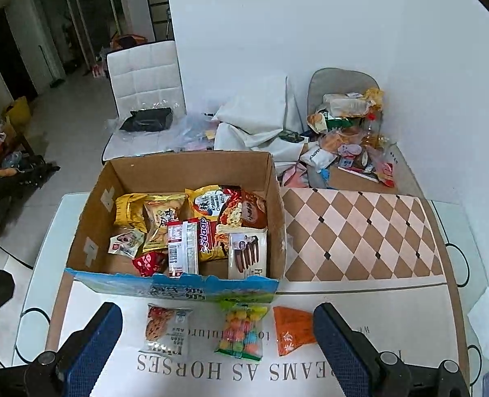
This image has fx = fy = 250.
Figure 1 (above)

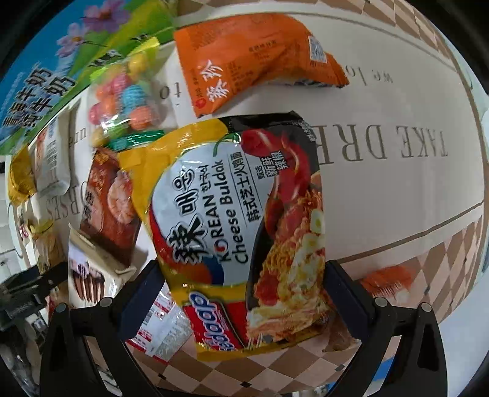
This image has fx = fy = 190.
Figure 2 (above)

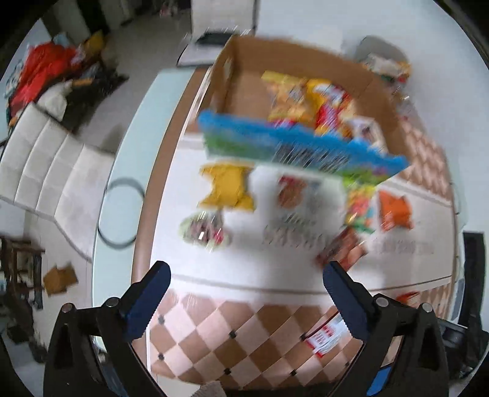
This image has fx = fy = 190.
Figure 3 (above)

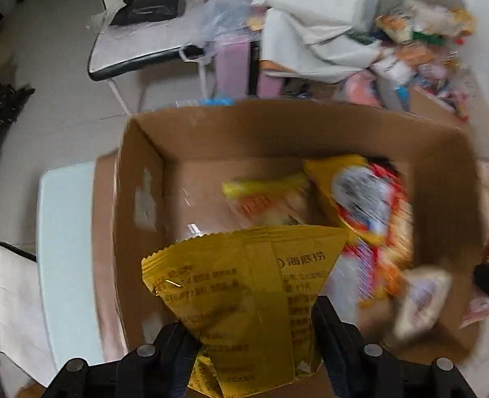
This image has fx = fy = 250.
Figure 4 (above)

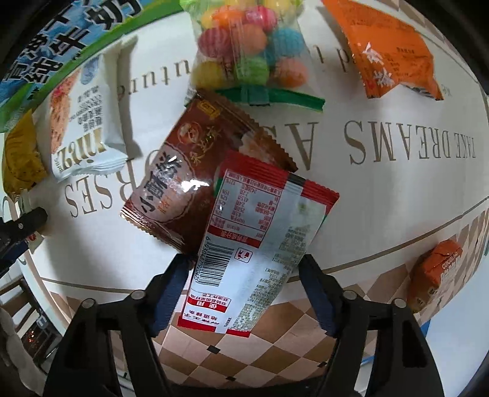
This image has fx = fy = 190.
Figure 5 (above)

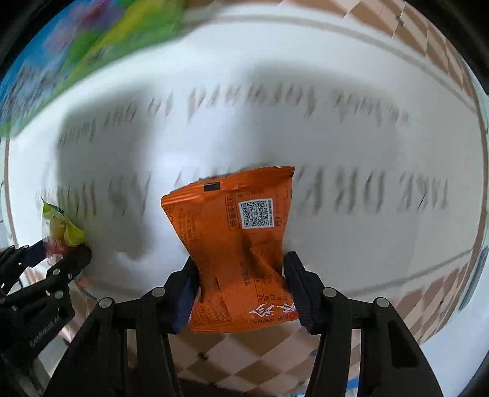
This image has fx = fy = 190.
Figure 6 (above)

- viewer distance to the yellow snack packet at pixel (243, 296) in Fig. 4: 85 millimetres
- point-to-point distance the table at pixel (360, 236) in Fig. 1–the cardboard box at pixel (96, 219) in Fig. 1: 532 millimetres
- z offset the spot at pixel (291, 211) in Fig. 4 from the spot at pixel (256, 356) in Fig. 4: 162 millimetres
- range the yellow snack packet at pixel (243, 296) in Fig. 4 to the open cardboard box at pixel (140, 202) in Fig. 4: 155 millimetres
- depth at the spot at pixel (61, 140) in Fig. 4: 1051 millimetres
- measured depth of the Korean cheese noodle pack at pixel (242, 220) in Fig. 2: 94 millimetres
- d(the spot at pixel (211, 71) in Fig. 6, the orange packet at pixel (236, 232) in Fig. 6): 100 millimetres
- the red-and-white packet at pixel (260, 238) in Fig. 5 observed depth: 90 millimetres
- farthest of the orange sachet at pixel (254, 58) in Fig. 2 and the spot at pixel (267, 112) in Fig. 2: The spot at pixel (267, 112) in Fig. 2
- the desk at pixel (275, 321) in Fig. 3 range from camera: 259 millimetres
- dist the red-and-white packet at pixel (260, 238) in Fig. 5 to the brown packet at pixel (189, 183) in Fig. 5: 43 millimetres
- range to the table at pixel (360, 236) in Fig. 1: 490 millimetres
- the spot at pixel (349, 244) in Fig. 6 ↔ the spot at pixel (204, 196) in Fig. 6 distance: 101 millimetres
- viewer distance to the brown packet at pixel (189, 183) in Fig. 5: 88 millimetres
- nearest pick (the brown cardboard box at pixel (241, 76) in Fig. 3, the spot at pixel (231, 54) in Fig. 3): The spot at pixel (231, 54) in Fig. 3
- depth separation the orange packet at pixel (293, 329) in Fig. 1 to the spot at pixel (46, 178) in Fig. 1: 1250 millimetres
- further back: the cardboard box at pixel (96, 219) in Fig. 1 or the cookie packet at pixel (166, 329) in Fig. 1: The cardboard box
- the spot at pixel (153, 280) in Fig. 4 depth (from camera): 89 millimetres
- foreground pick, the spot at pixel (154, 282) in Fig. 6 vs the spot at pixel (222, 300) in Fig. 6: The spot at pixel (222, 300) in Fig. 6
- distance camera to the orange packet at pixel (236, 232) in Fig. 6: 93 millimetres
